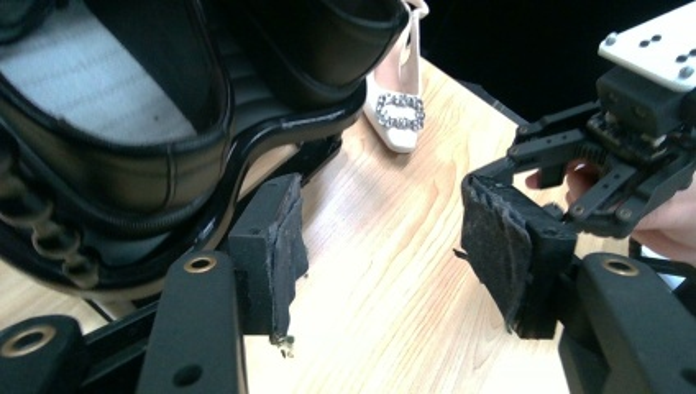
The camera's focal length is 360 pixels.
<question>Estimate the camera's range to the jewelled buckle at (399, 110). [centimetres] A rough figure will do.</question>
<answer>41 centimetres</answer>
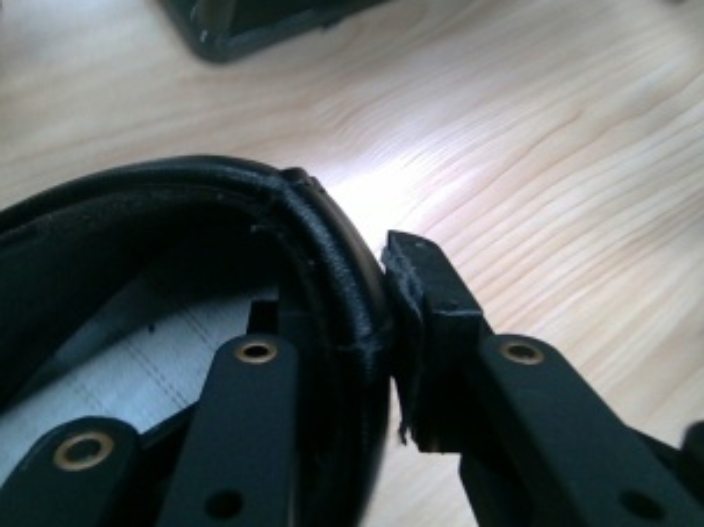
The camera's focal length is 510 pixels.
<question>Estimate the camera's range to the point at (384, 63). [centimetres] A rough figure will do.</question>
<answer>25 centimetres</answer>
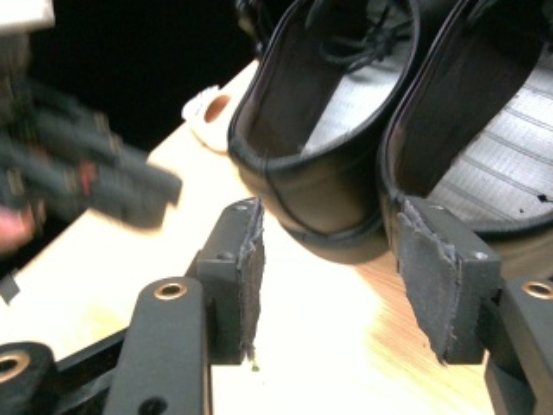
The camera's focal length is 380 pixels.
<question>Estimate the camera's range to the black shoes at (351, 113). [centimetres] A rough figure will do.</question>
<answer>22 centimetres</answer>
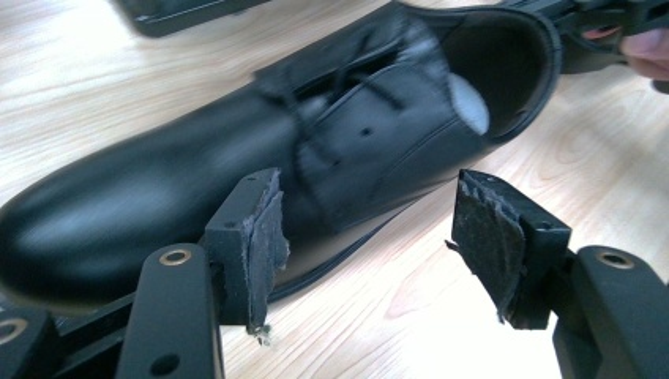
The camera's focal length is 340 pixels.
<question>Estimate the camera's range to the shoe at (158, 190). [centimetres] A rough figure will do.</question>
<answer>12 centimetres</answer>
